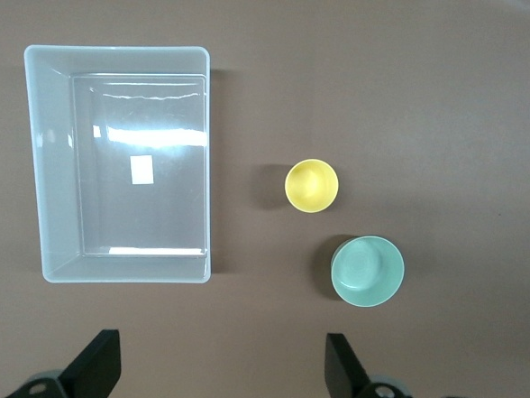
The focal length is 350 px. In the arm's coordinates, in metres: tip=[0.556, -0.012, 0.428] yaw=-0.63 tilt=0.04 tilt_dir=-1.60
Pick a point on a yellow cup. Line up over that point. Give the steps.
Yellow cup: at (311, 182)
Spot straight below the gripper: (234, 227)
Offset right in the picture ≈ 0.129 m
Offset up in the picture ≈ 0.073 m
Picture right, in the arm's axes = (cos(yaw), sin(yaw)) = (cos(-0.63), sin(-0.63)) = (0.808, -0.589)
Picture up, in the arm's axes = (-sin(yaw), cos(yaw)) = (0.589, 0.808)
Move = offset right * picture right + offset up * picture up = 0.129 * (0.808, -0.589) + 0.073 * (0.589, 0.808) = (0.147, -0.017) m
Goal = tip + move = (0.556, -0.012) + (0.147, -0.017) = (0.703, -0.029) m
Length of the move = sqrt(0.147^2 + (-0.017)^2) = 0.148 m
Lined up before the move (within 0.02 m)? 0.148 >= 0.02, so no
